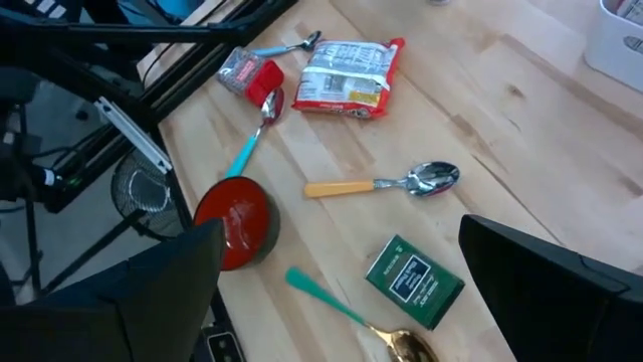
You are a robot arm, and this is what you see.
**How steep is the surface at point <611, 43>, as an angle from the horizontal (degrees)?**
83 degrees

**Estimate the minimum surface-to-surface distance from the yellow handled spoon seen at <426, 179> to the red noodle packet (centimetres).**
7.3 centimetres

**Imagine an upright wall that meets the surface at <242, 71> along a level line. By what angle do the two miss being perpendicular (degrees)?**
2 degrees

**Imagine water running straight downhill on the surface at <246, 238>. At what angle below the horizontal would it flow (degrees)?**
12 degrees

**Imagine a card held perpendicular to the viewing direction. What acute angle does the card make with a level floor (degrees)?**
29 degrees

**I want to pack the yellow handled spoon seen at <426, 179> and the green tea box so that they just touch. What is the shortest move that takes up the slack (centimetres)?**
5.1 centimetres

